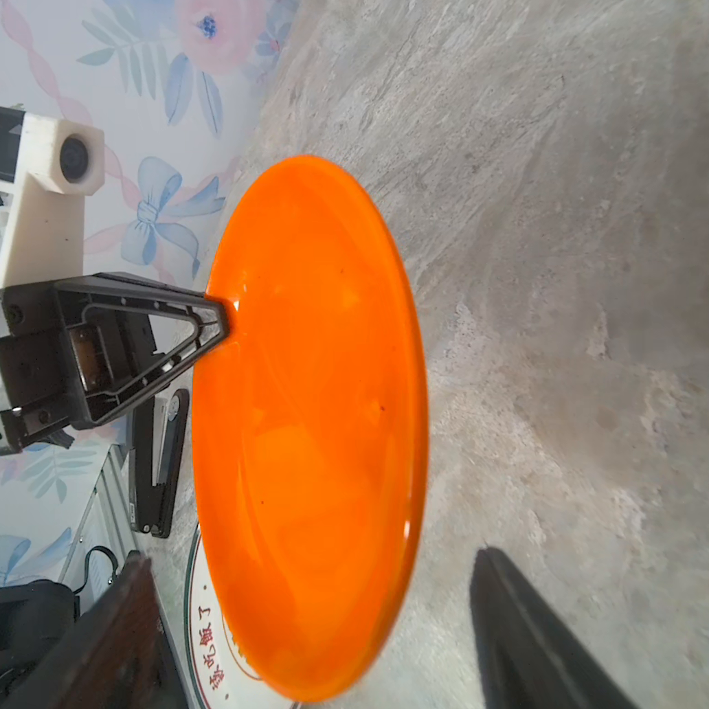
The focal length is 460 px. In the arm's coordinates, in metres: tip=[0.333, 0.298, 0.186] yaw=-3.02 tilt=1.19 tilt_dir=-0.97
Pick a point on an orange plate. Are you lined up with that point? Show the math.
Orange plate: pixel (309, 393)
Going straight down, the gripper lands at: (623, 596)
Error right in the image ≈ -0.031 m
Error up in the image ≈ 0.055 m
Image right, in the arm's axes = (cos(yaw), sin(yaw)) = (cos(-3.02), sin(-3.02)) = (-0.993, -0.121)
Image up, in the arm's axes = (-sin(yaw), cos(yaw)) = (0.121, -0.993)
Move = error right × image right + error up × image up = -0.031 × (-0.993, -0.121) + 0.055 × (0.121, -0.993) = (0.037, -0.051) m
Goal = tip + move = (0.333, 0.298) + (0.037, -0.051) = (0.370, 0.247) m
Length of the move = √(0.037² + (-0.051)²) = 0.063 m
Lined up (within 0.02 m)? 0.063 ≥ 0.02, so no
